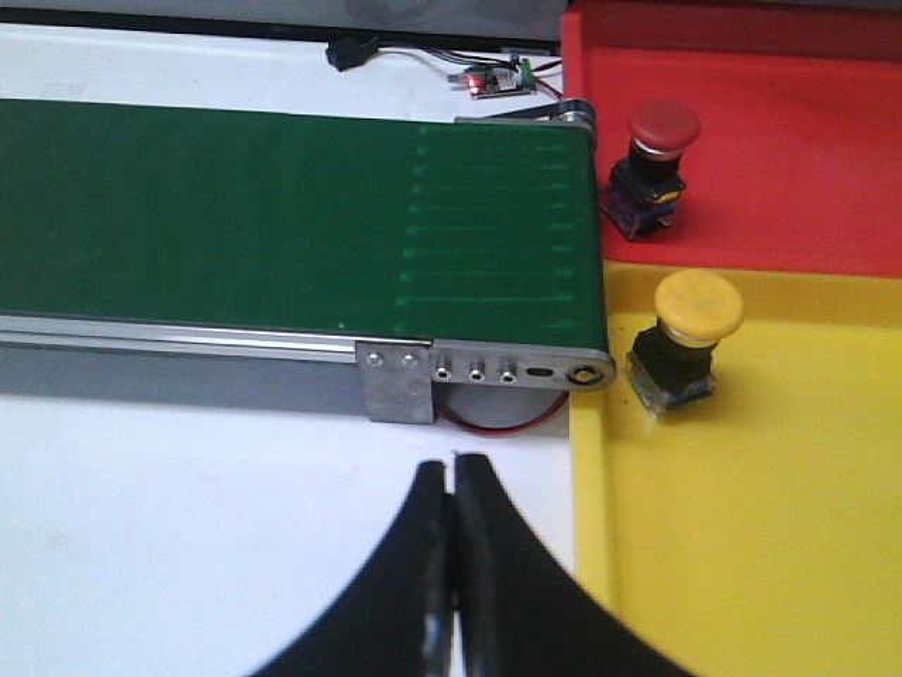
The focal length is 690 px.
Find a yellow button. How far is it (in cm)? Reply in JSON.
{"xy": [699, 306], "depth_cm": 30.3}
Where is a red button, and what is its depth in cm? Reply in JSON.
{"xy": [663, 123], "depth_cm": 37.3}
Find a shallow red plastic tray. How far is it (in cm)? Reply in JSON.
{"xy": [791, 169], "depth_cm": 46.1}
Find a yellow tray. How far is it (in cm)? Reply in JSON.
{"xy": [740, 515], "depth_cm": 32.6}
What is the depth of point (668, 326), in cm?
30.4
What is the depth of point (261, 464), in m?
0.344
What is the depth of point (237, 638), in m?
0.298
